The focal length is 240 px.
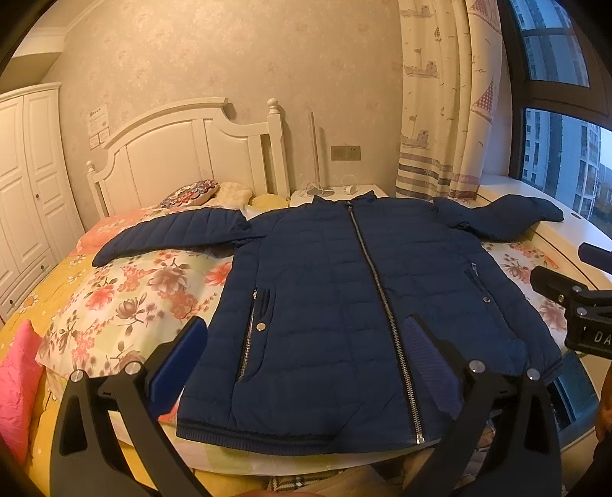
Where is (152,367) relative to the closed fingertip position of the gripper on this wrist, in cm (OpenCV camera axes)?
(-5.4, 0.7, -6.6)

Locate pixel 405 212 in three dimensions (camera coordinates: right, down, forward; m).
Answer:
(0.249, -0.094, 0.543)

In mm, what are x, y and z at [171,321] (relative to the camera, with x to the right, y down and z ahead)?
(-204, 108, 309)

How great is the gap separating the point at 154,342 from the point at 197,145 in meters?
1.213

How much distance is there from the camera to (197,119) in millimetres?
1069

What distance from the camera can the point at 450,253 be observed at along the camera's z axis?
0.376 metres

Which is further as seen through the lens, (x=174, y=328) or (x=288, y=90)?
(x=288, y=90)

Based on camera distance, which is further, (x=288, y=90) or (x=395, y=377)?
(x=288, y=90)

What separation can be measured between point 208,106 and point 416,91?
1058mm

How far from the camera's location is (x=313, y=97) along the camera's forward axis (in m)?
1.073

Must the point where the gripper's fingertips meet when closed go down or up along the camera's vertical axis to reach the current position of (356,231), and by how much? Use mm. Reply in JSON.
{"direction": "up", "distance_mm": 76}

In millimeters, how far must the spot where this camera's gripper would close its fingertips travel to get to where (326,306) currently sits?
185

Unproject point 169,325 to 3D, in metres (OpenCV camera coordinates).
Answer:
(-0.204, 0.112, 0.302)

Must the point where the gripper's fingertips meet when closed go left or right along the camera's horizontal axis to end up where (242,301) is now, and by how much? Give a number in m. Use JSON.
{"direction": "left", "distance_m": 0.093}

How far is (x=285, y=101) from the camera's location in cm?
108.2

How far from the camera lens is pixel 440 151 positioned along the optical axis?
81.0 centimetres

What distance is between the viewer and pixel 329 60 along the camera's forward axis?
95.7 cm

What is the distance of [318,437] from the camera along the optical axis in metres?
0.158

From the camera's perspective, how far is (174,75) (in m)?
0.947

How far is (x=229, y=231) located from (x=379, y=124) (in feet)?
3.594

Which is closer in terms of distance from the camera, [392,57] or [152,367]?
[152,367]

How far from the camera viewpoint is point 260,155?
1.194 m

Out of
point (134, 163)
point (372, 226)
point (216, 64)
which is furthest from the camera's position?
point (134, 163)

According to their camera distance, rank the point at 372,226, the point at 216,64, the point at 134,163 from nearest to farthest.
the point at 372,226 < the point at 216,64 < the point at 134,163

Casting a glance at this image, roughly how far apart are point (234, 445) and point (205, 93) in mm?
1467

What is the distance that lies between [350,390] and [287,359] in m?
0.078

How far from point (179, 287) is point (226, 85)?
1196 mm
